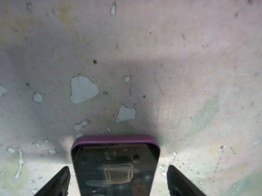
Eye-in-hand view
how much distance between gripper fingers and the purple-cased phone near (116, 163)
About 0.8 cm
